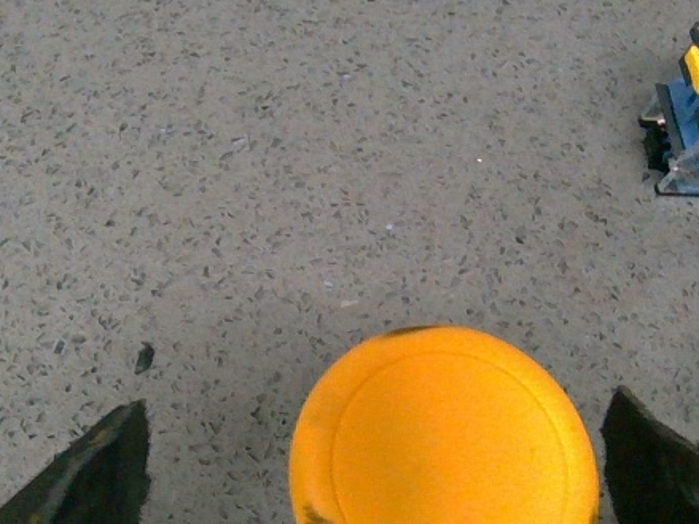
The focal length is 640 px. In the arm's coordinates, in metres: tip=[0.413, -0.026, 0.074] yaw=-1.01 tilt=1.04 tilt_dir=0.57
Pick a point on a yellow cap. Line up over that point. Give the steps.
Yellow cap: at (441, 486)
Spot straight below the gripper: (362, 417)
Gap right in the image ≈ 0.007 m
Gap up in the image ≈ -0.015 m
Image right, in the arm's axes = (cos(yaw), sin(yaw)) = (cos(-1.01), sin(-1.01)) = (0.532, -0.847)
Image up, in the arm's axes = (-sin(yaw), cos(yaw)) = (0.847, 0.532)
Move = gap right * image right + gap up * image up = 0.007 * (0.532, -0.847) + (-0.015) * (0.847, 0.532) = (-0.009, -0.014) m
New position = tip + move = (0.413, -0.026) + (-0.009, -0.014) = (0.404, -0.040) m
Distance to move = sqrt((-0.009)^2 + (-0.014)^2) = 0.017 m
Already lined up (within 0.02 m)? 0.017 < 0.02, so yes
